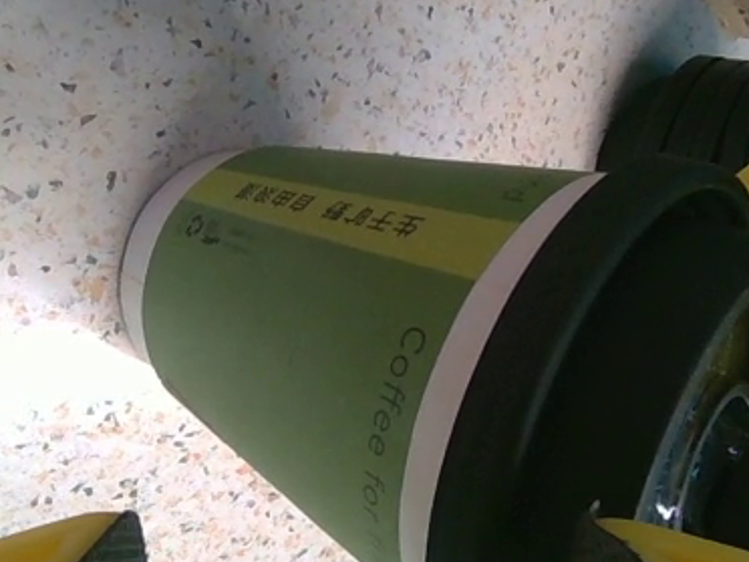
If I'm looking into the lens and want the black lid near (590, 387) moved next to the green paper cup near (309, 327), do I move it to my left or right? Right.
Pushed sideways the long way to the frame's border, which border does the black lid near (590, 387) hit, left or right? Left.
